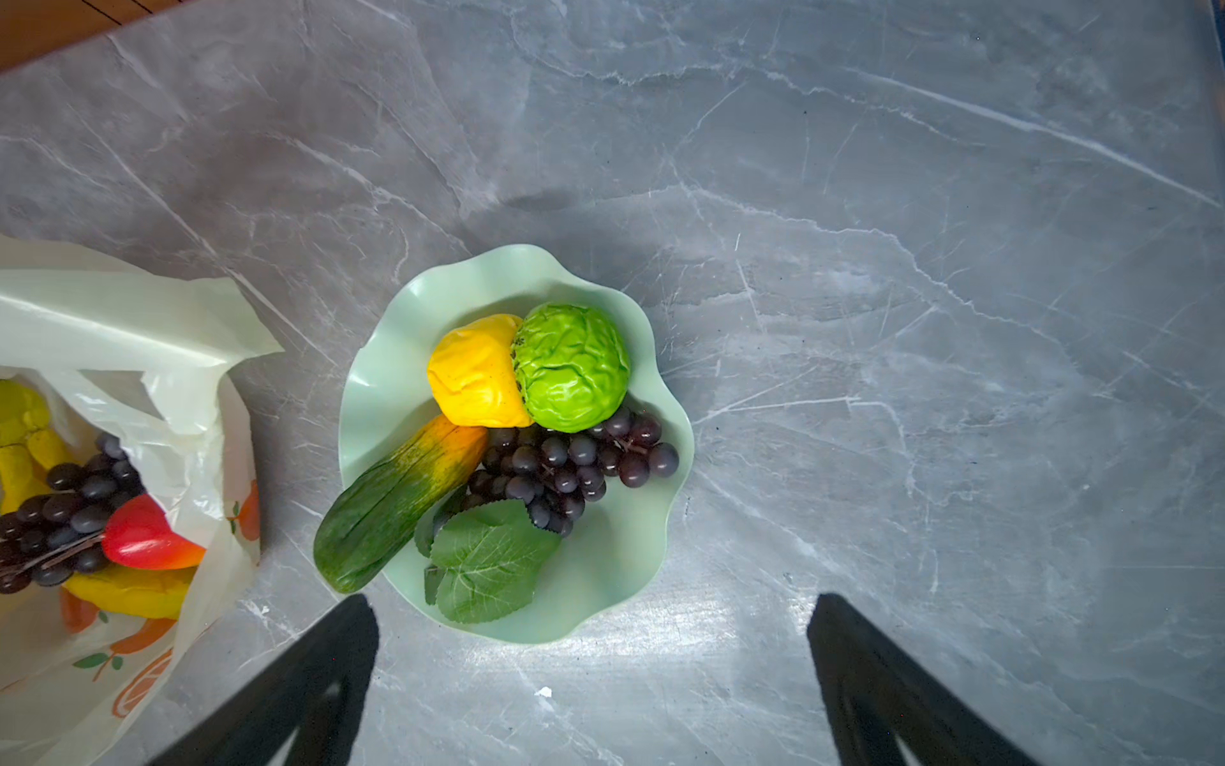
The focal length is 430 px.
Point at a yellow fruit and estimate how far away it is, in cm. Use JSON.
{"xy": [469, 371], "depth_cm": 25.5}
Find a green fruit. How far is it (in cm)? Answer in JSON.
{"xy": [571, 357], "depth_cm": 22.6}
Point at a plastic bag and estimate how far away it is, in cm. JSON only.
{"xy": [125, 344], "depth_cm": 17.0}
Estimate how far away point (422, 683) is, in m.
0.340
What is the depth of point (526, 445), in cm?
27.9
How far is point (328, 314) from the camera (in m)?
0.357
